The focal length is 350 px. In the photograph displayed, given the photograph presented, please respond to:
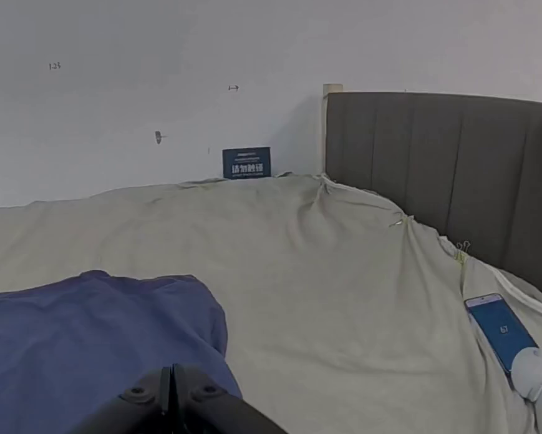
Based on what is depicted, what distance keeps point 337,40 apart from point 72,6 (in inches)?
37.74

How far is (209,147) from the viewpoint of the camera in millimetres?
1213

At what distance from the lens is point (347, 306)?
50.5 centimetres

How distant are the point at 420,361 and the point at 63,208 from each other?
96.7 cm

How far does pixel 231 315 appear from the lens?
0.482m

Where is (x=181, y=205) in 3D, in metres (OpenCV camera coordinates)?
(-0.241, -0.032, 0.935)

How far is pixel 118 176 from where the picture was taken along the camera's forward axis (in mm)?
1138

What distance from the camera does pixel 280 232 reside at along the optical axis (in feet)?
2.471

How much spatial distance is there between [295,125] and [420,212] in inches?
26.05

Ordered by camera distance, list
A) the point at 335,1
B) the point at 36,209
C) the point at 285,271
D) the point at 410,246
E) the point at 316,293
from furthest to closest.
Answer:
the point at 335,1
the point at 36,209
the point at 410,246
the point at 285,271
the point at 316,293

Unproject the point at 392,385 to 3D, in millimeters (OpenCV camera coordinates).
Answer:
(145, 184, 364)

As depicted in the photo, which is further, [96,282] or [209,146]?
[209,146]

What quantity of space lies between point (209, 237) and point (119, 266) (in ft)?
0.674

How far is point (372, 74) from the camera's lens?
1.321m

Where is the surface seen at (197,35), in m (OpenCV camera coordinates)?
(-0.222, -0.614, 1.085)

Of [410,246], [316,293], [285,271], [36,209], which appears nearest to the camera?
[316,293]

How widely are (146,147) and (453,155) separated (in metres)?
0.933

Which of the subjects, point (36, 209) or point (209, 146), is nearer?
point (36, 209)

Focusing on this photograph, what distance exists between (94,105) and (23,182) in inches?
15.01

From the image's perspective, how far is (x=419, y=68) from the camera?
1.381 m

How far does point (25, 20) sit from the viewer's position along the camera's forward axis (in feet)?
2.846

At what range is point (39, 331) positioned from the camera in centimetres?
38.8

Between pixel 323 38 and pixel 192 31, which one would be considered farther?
pixel 323 38
